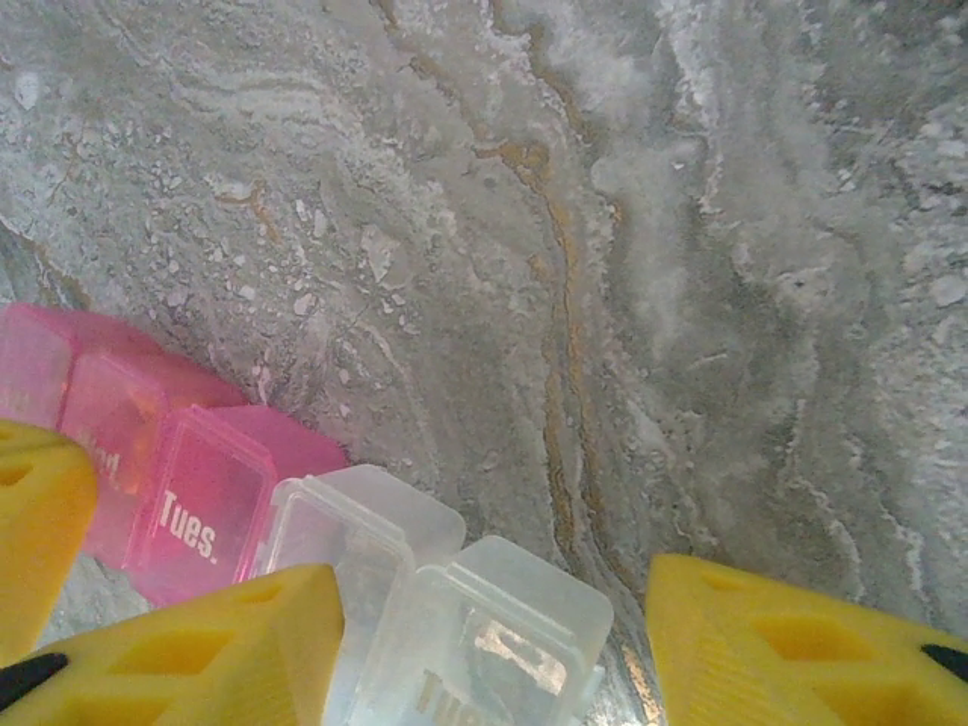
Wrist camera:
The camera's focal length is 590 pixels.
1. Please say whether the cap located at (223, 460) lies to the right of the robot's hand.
no
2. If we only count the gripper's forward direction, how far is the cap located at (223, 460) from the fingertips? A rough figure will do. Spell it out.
two centimetres
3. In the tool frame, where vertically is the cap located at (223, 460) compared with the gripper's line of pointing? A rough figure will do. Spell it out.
up one centimetre
